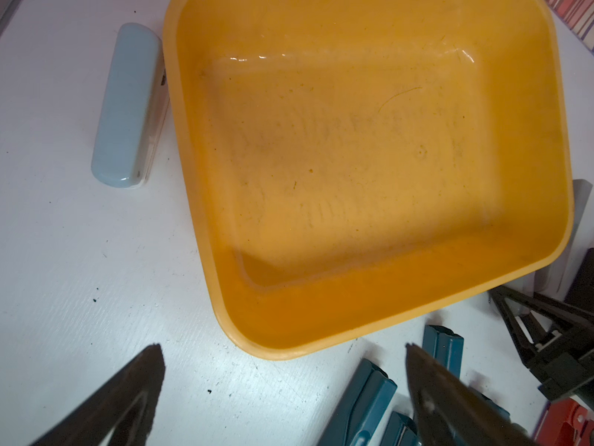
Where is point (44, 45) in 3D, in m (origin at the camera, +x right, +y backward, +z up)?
(-0.197, -0.177, 0.129)

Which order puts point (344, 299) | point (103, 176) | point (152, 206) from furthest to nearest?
point (344, 299) → point (152, 206) → point (103, 176)

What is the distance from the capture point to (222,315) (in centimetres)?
15.9

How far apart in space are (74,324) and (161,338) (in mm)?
67

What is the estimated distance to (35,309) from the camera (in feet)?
0.590

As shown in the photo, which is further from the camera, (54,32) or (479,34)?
(479,34)

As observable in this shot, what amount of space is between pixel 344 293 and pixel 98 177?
21.7 centimetres

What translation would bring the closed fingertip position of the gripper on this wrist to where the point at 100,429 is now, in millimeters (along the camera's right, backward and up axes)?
(-44, 34, -1)

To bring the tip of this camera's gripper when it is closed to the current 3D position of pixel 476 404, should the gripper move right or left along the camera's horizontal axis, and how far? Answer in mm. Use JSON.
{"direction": "right", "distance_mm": 54}

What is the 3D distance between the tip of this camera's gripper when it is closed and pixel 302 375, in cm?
18.3

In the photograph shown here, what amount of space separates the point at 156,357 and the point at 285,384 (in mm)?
194

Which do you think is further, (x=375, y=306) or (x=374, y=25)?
(x=374, y=25)

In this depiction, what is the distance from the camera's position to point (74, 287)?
0.617ft

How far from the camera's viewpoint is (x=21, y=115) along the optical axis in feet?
0.570

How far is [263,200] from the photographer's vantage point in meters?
0.234

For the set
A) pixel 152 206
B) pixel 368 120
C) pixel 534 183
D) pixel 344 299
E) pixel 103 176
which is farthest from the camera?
pixel 534 183

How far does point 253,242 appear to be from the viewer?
9.15 inches

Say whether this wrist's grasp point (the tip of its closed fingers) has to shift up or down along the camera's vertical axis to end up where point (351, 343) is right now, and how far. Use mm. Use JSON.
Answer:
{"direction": "down", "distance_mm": 70}

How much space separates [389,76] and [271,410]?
345 millimetres

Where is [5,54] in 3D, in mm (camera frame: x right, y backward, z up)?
(-220, -170, 119)

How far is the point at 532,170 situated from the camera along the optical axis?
28.7cm

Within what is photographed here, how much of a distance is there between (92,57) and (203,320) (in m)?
0.225

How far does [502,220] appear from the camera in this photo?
31.9 centimetres

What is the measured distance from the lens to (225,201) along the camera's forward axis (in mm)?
223

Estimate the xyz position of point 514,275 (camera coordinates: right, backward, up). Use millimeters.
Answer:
(199, -245, -45)

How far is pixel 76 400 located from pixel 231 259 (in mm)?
161

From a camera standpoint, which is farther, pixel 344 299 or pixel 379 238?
pixel 379 238
